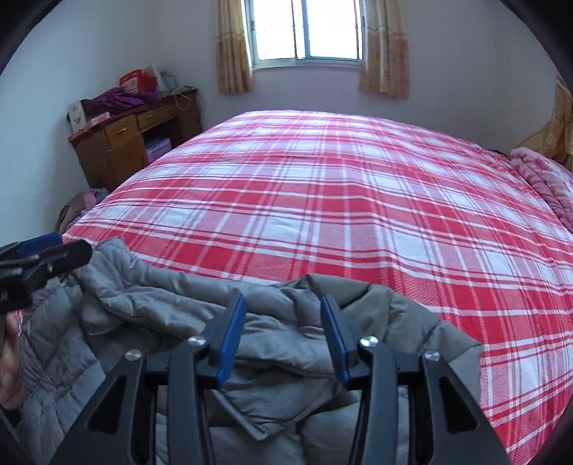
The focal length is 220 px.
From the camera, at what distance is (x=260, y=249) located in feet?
0.813

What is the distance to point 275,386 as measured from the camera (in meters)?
0.127

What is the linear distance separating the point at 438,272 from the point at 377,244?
8.5 centimetres

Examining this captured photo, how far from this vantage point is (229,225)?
28.4cm

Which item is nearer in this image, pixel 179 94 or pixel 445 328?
pixel 445 328

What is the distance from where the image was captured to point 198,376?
65 mm

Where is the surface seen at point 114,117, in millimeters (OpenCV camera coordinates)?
(-1102, -852, 965)

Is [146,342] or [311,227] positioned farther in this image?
[311,227]

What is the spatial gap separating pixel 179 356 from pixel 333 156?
479 millimetres

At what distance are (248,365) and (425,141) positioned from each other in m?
0.924

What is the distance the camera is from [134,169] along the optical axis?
1318 millimetres

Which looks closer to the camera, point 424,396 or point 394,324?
point 424,396

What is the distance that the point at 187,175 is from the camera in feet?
1.366

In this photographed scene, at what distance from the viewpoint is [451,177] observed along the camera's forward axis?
0.405 meters

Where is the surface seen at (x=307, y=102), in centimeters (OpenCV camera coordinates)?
(26.8, -131.5, 170.0)

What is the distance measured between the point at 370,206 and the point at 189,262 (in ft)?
0.842

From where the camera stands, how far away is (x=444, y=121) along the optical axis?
1.330 meters

